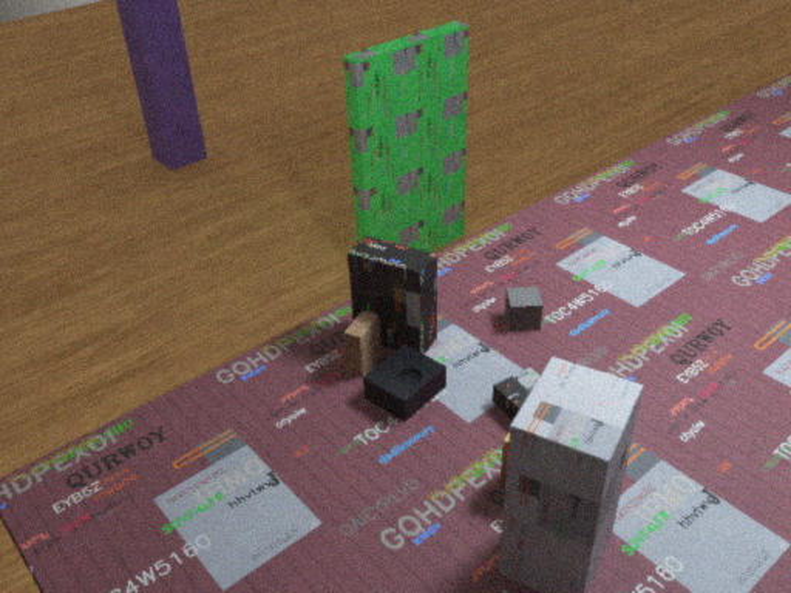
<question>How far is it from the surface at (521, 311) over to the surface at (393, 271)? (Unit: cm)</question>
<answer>15.5 centimeters</answer>
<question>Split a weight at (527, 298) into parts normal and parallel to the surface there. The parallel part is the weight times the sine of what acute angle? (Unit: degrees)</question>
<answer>2 deg</answer>
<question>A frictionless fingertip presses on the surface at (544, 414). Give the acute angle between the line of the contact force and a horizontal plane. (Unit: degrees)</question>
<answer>90 deg</answer>
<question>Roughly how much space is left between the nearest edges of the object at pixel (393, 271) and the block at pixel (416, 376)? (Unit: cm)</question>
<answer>1.5 centimeters</answer>
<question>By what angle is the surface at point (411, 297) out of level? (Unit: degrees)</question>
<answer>90 deg</answer>
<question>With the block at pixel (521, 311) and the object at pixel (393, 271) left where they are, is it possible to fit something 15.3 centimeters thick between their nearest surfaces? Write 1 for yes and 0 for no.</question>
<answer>0</answer>
